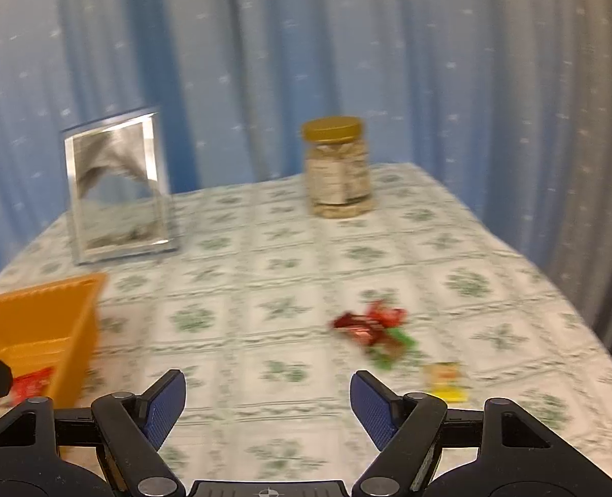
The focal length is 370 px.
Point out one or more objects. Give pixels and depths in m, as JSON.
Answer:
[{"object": "bench", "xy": [498, 280], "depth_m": 0.389}]

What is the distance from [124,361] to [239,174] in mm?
524

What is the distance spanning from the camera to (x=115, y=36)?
64.5cm

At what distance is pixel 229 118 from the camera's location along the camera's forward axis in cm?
72.8

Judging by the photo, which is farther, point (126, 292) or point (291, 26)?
point (291, 26)

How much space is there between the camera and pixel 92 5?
1.951ft

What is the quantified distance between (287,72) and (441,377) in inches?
27.08

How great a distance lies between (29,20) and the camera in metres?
0.574

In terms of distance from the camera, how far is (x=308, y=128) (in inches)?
21.16

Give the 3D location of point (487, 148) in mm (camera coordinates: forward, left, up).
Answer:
(862, -460, 258)

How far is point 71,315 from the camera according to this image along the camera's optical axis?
369mm

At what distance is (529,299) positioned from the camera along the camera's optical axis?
35.6cm

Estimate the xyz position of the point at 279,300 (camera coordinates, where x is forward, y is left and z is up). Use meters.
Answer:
(0.403, 0.028, -0.056)

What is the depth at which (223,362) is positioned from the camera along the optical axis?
13.02 inches

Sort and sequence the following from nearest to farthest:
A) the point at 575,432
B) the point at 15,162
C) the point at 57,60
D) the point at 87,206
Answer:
the point at 575,432 → the point at 87,206 → the point at 57,60 → the point at 15,162

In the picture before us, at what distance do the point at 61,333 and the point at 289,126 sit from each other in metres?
0.611

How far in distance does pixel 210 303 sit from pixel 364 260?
0.614 ft

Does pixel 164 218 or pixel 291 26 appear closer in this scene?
pixel 164 218
